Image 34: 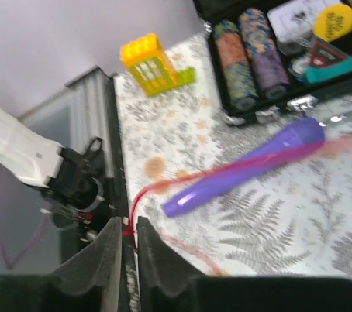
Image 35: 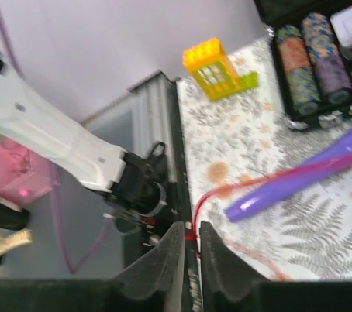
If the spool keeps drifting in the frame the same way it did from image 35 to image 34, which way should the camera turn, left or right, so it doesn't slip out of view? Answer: left
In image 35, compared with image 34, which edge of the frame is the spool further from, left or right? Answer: left
